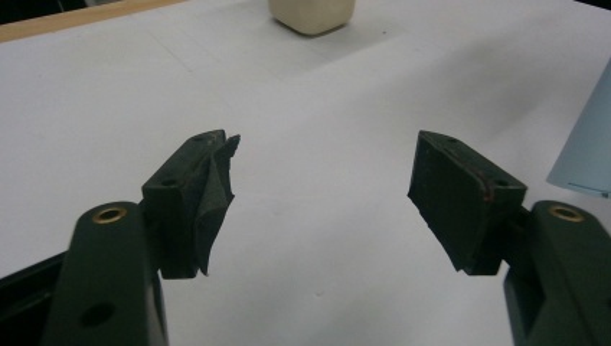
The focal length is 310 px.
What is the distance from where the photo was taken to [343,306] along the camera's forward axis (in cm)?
15.8

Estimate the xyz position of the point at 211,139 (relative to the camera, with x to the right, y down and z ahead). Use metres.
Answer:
(-0.030, -0.011, 0.101)

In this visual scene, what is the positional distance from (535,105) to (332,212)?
22.7 centimetres

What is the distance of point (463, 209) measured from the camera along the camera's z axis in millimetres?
83

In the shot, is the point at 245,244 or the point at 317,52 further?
the point at 317,52

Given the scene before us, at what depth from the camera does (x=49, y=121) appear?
0.237 meters

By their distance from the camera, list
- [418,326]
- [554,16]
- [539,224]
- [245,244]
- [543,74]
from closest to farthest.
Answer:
[539,224] < [418,326] < [245,244] < [543,74] < [554,16]

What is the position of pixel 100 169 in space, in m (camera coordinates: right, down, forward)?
(-0.137, -0.002, 0.208)

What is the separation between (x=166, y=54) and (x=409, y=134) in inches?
9.67

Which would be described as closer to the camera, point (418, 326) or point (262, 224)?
point (418, 326)

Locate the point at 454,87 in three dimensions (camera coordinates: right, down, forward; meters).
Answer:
(0.142, -0.080, 0.292)

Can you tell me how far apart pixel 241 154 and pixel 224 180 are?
0.125 m

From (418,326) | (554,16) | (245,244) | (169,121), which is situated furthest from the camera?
(554,16)

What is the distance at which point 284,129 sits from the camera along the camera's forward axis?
0.243 meters

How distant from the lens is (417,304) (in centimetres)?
16.0

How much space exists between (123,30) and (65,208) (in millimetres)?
236

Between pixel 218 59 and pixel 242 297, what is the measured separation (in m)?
0.234

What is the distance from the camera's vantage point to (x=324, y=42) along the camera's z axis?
337 millimetres

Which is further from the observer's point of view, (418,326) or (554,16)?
(554,16)

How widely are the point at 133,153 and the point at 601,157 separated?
28.4 centimetres

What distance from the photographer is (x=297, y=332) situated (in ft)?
0.490

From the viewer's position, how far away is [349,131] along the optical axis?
244 millimetres

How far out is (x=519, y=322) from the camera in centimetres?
6.7
